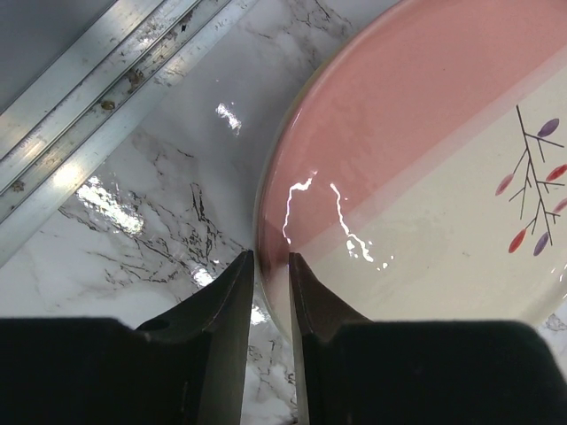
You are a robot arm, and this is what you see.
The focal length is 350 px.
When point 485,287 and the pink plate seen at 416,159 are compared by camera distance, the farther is point 485,287.
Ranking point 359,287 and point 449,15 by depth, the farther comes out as point 359,287.
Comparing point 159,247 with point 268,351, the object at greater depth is point 268,351.
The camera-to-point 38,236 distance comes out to 7 inches.
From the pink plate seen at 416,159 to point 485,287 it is 4 inches.
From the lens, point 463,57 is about 6 inches away.
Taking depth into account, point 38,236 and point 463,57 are 9 inches apart.
